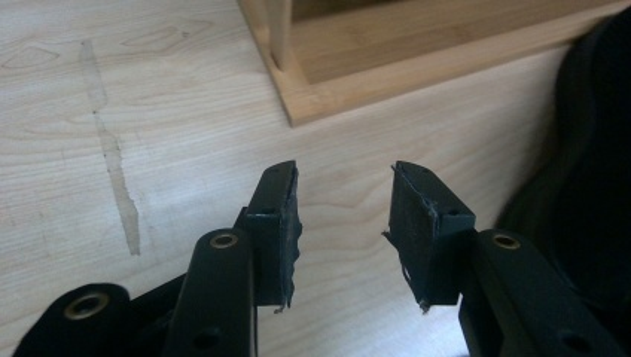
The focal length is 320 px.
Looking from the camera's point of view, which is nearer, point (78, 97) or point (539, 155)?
point (78, 97)

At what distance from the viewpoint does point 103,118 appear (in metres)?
0.193

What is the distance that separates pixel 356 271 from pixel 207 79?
0.500ft

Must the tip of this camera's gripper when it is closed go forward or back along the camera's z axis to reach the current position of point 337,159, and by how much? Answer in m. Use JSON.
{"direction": "forward", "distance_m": 0.087}

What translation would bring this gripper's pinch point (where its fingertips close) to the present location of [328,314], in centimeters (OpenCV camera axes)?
(-0.3, 6.3, 5.4)

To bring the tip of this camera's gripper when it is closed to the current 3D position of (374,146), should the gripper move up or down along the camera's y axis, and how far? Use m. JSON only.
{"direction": "up", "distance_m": 0.028}

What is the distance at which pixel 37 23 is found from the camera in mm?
213

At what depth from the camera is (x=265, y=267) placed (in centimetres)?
7.8

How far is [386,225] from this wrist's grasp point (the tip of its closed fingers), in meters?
0.084

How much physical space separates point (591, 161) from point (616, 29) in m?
0.132

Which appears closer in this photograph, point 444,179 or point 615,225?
point 615,225

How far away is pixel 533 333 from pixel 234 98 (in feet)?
0.641

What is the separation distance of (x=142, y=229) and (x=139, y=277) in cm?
2.5

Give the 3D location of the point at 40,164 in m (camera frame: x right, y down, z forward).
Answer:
(-0.154, -0.008, 0.179)

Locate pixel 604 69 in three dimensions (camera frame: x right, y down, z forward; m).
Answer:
(0.187, -0.071, 0.207)

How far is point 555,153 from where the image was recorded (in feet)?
0.716

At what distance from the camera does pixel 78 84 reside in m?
0.200

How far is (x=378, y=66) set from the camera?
0.736 ft

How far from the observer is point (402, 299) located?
175mm

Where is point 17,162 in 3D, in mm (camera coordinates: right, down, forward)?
(-166, -9, 178)

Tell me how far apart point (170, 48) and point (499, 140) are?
23.2 centimetres

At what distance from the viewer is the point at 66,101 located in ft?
0.638

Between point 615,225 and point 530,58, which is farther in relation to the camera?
point 530,58

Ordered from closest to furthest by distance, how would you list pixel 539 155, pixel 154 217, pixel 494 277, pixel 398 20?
pixel 494 277, pixel 154 217, pixel 539 155, pixel 398 20

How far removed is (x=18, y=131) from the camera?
185mm

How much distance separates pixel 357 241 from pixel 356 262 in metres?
0.012

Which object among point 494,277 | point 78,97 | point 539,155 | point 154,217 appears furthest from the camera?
point 539,155
